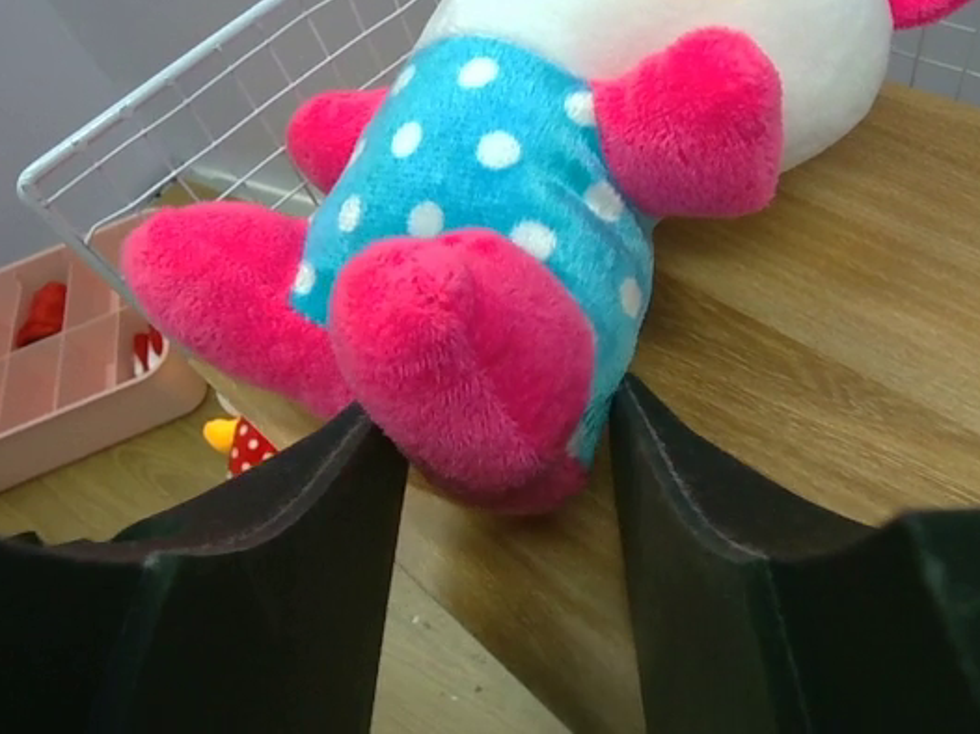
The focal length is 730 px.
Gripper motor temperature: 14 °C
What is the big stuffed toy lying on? A wooden surface
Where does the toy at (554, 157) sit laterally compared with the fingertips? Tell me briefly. Estimate: 0.009 metres to the right.
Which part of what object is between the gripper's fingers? A plush toy's pink foot
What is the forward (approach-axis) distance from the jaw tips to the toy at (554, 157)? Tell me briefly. 0.015 metres.
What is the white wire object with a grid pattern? A wire basket or rack
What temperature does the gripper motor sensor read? 14 °C
